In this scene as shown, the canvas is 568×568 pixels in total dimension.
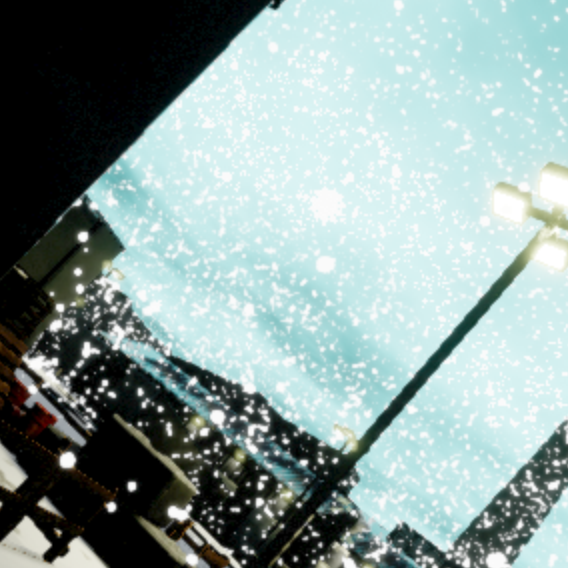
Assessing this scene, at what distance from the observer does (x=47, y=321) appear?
14660 millimetres

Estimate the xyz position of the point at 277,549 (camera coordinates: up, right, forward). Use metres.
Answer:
(-4.45, -0.12, 10.19)

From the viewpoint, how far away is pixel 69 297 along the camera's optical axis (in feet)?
48.8

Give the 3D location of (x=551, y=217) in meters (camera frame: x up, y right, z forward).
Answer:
(1.06, 4.74, 12.77)

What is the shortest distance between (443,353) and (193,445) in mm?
30787

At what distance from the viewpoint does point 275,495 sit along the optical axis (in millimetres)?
45506

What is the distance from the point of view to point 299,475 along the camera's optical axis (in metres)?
43.4

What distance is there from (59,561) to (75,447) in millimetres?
3867

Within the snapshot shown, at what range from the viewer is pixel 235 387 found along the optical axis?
170 feet

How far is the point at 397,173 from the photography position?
26.6ft

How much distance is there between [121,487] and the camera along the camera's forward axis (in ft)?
34.5

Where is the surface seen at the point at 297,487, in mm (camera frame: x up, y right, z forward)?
(-13364, 769, 40512)

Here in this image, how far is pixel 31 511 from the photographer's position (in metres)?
6.26

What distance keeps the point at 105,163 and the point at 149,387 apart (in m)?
32.1

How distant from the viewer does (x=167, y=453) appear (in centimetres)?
3791
